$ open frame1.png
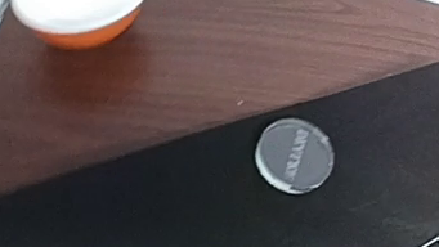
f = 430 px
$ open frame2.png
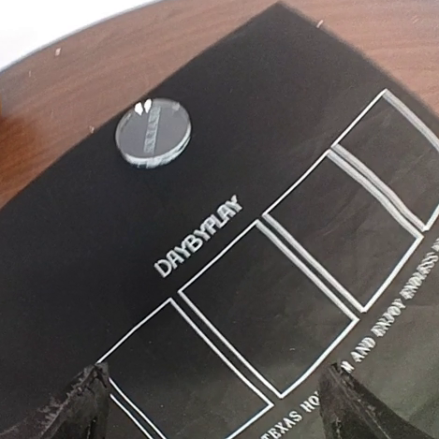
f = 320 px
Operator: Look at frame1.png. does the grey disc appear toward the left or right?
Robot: Right
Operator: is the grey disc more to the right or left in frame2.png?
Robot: Left
